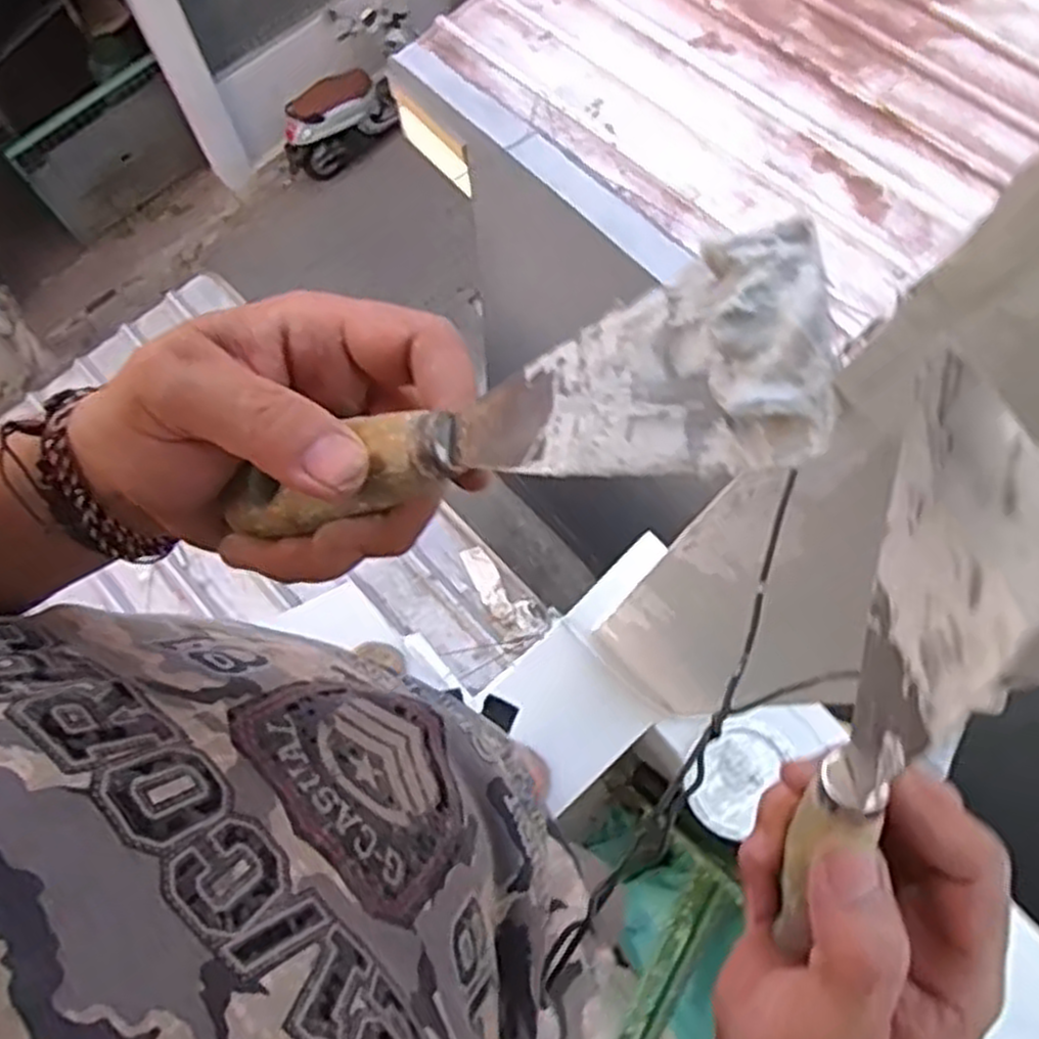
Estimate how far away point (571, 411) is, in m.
0.179
